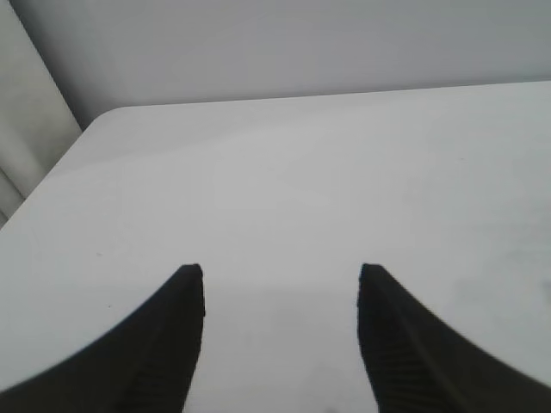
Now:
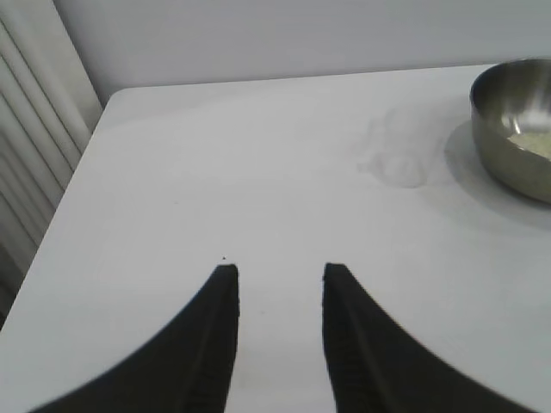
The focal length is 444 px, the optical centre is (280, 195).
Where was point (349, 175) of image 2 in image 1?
[523, 312]
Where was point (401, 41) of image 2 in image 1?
out of view
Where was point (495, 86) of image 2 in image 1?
out of view
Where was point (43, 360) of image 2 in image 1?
out of view
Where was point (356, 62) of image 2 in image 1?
[495, 76]
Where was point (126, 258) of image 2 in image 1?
out of view
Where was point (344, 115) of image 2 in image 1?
[487, 170]
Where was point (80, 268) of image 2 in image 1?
out of view
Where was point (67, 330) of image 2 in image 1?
out of view
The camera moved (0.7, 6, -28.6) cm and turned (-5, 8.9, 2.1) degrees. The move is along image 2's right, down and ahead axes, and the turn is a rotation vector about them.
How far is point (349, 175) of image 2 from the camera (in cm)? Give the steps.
Same point in image 1: (523, 312)
Lens distortion: small
Without the rotation = (523, 312) rotated by (5, -8.9, -2.1) degrees = (440, 258)
Shift in x = 440 - 349 = 91 px
Pixels from centre = 440 - 280 = 160 px
Depth = (focal length × move right - pixels from centre × move ahead) / shift = (444 × 0.7 - 160 × (-28.6)) / 91 = (310.8 - (-4576)) / 91 = 4886.8 / 91 = 53.7 cm
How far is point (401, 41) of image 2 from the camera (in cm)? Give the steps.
Same point in image 1: out of view, so can't triangulate
Depth by eye ≈ 69.8 cm
